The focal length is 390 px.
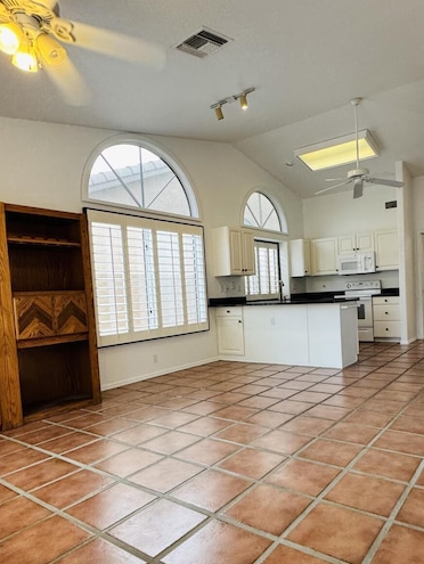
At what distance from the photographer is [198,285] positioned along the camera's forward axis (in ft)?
20.4

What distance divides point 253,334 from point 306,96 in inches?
130

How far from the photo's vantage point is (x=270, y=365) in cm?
561

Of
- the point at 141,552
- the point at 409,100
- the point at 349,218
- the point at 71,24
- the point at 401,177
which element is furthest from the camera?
the point at 349,218

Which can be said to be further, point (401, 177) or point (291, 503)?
point (401, 177)

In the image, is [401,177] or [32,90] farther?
[401,177]

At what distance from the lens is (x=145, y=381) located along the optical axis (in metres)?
5.34

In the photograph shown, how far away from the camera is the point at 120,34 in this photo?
3.42m

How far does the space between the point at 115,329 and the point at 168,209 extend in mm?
1972

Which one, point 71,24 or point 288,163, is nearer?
point 71,24

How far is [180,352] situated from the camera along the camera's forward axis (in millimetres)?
5901

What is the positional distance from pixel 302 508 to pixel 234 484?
464mm

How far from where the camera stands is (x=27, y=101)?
4230mm

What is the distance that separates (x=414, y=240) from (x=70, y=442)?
6.20 metres

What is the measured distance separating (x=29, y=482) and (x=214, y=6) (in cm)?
354

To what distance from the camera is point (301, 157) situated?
23.2 ft

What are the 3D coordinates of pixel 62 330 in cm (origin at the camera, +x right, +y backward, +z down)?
(-143, -414, 51)

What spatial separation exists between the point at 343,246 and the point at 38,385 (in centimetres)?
607

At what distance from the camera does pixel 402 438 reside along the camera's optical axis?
99.4 inches

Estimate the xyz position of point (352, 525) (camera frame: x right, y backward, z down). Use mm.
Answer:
(649, -1647, 1124)

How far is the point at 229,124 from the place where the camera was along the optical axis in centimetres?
578

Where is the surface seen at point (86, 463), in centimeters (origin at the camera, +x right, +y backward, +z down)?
(-83, -273, 124)

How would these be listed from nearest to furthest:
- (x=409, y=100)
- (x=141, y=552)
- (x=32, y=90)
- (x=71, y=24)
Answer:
(x=141, y=552)
(x=71, y=24)
(x=32, y=90)
(x=409, y=100)
